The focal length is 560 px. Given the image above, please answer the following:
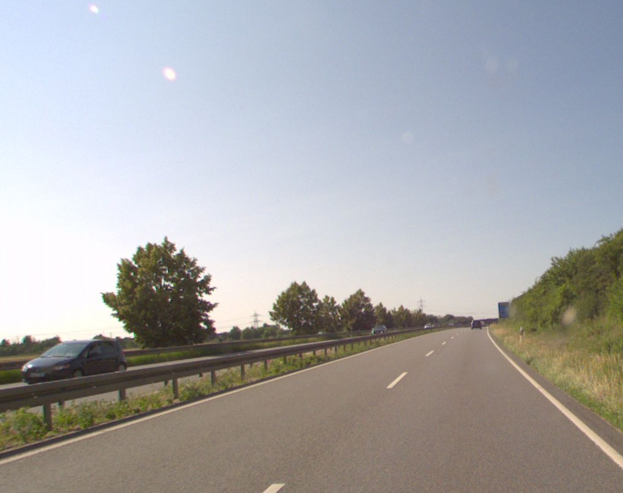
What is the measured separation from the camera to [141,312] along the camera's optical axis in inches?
1706

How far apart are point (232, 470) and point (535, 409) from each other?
17.5 feet

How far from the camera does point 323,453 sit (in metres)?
6.57

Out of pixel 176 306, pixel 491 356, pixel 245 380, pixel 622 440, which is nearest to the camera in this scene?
pixel 622 440

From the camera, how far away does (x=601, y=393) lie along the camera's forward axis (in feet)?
29.6

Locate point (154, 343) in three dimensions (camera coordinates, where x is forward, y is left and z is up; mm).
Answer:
(42080, 10323, -6776)

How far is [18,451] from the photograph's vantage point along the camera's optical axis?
8091 millimetres

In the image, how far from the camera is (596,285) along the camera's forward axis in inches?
1205

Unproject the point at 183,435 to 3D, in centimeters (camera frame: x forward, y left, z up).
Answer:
(846, 176, -268)

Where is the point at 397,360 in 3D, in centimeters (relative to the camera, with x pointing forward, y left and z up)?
(2189, -340, -446)

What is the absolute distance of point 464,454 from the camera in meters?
6.02

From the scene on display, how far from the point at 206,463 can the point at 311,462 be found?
3.94ft

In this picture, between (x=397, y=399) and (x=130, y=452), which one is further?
(x=397, y=399)

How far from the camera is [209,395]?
13.4 meters

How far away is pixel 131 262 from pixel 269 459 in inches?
1524

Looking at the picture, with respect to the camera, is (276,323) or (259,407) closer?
(259,407)

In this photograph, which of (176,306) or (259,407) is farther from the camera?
(176,306)

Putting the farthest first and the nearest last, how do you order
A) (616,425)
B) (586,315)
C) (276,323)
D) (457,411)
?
(276,323) > (586,315) > (457,411) > (616,425)

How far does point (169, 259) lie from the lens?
43687mm

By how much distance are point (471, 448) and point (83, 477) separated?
4156 mm

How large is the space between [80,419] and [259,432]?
11.7 ft

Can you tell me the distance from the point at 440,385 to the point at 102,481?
8.63 m

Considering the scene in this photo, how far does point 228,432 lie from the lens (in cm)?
841
